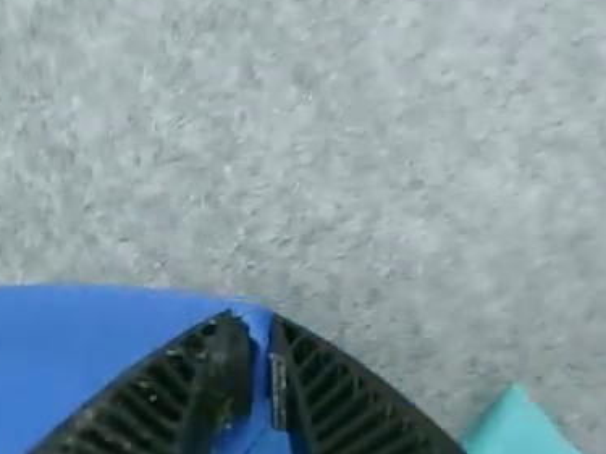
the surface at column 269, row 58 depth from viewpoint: 247 millimetres
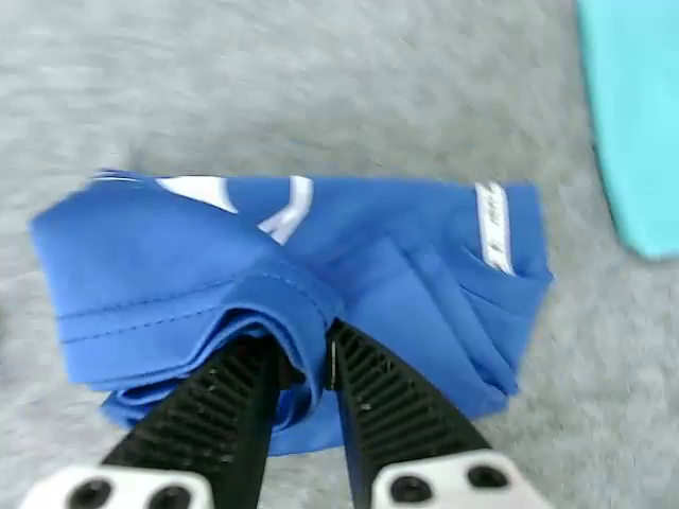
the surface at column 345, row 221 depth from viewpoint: 200 millimetres
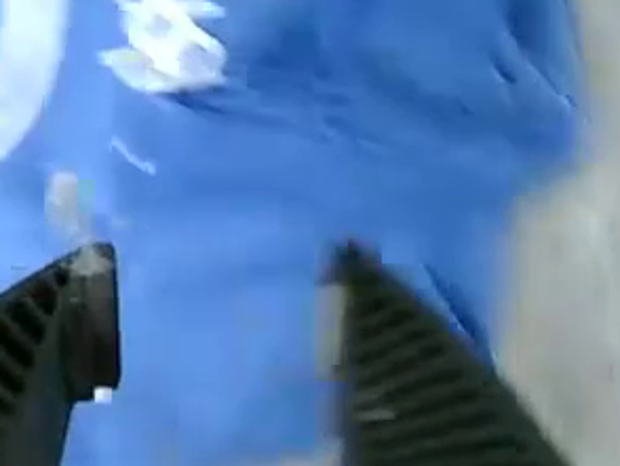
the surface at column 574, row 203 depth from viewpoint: 261 millimetres
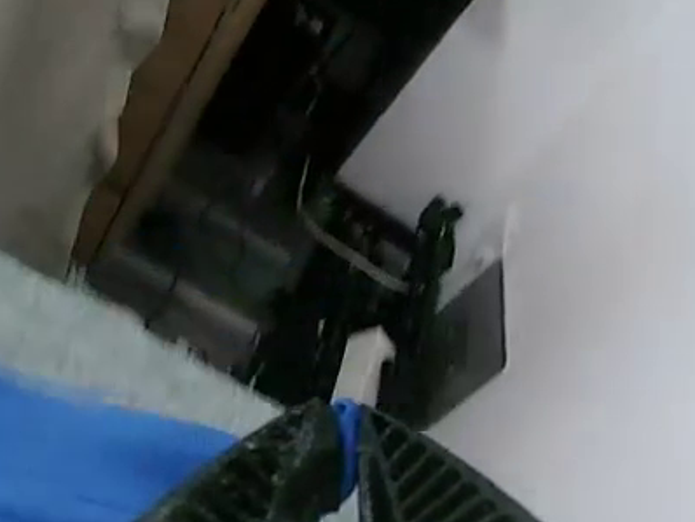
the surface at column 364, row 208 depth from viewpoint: 1573 millimetres
